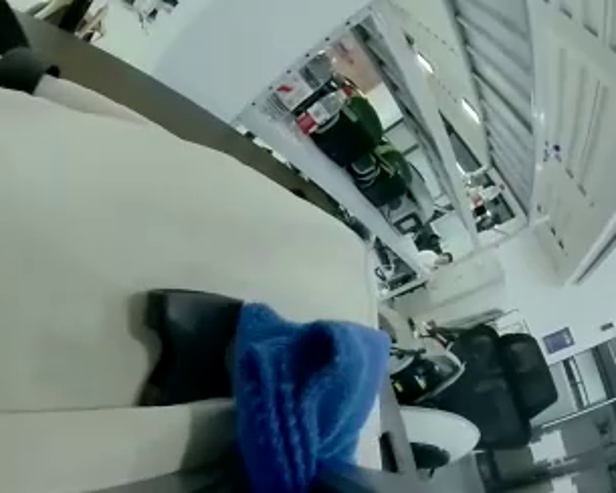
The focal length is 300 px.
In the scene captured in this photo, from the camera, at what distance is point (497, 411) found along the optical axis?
37.54 inches

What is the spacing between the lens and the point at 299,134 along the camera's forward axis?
39.51 inches

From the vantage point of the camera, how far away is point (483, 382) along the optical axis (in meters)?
1.02

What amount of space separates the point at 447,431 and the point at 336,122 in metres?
1.09

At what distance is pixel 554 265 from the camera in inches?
170.10

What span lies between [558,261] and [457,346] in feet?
15.38

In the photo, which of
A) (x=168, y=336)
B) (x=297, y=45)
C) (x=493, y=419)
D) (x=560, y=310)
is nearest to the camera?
(x=168, y=336)

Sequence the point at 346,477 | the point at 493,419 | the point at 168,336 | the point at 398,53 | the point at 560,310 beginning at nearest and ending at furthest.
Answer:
the point at 346,477
the point at 168,336
the point at 398,53
the point at 493,419
the point at 560,310

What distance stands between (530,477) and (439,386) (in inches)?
198.76

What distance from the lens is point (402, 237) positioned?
195.8cm

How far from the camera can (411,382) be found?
1051 millimetres

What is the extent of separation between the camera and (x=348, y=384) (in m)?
0.09

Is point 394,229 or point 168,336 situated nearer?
point 168,336

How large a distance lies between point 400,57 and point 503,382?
1171mm

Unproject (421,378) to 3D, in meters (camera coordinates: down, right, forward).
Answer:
(0.484, 0.437, 1.045)

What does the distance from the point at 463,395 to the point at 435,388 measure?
12.0 cm

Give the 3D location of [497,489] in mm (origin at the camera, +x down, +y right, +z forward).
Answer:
(3848, 3312, 3626)

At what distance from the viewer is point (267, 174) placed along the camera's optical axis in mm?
583

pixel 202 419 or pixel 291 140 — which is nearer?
pixel 202 419

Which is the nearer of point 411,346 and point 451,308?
point 411,346

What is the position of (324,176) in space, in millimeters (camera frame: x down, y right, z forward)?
(-256, 60, 1130)

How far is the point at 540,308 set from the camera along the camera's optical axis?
4226 millimetres

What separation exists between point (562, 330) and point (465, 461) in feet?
8.32
